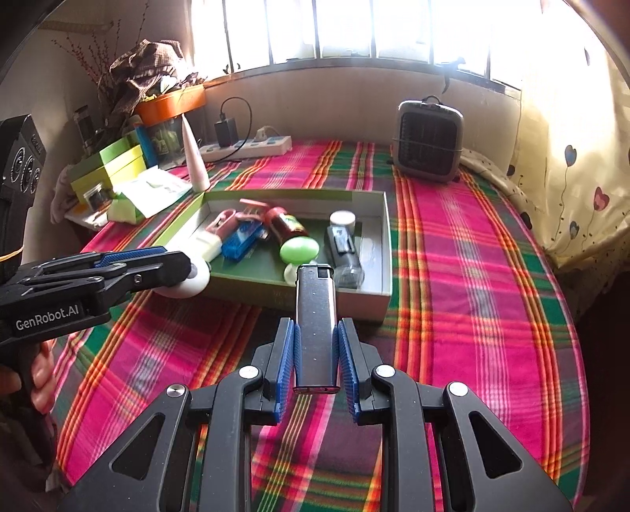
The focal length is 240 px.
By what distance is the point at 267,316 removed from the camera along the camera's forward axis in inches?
7.68

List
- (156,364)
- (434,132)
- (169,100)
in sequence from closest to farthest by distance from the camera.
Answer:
(156,364), (434,132), (169,100)

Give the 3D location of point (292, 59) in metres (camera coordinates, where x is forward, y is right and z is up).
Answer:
(0.466, -0.055, 0.538)

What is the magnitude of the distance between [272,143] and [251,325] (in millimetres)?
424

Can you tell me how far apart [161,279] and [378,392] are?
0.393 ft

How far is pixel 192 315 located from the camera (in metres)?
0.199

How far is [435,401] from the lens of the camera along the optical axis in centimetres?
6.4

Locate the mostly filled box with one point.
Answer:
[384, 236]

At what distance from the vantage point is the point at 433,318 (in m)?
0.180

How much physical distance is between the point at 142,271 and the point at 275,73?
2.129 ft

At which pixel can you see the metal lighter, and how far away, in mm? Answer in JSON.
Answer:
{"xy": [316, 323], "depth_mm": 119}

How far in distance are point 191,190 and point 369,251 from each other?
0.345 m

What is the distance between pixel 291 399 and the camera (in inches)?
5.72

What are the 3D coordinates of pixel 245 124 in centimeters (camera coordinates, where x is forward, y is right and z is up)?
(61.9, -20.2, 42.0)

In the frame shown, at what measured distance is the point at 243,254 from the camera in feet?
0.824

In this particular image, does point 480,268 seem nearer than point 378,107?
Yes

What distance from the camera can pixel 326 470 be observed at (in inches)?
4.25

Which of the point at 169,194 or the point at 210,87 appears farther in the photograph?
the point at 210,87

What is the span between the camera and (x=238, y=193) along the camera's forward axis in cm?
29.5
